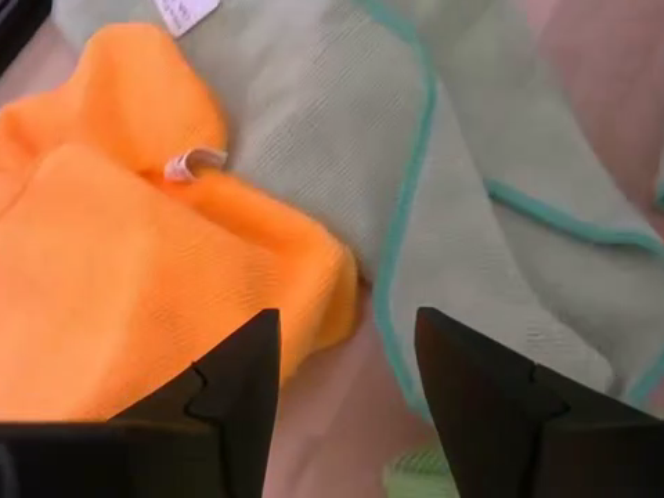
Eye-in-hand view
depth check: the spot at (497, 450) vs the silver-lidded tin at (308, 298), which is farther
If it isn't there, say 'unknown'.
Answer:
unknown
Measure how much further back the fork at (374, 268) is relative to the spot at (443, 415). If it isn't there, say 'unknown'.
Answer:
unknown
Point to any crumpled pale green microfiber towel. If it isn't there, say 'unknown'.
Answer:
(486, 208)
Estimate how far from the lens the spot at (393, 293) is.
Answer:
around 167 millimetres
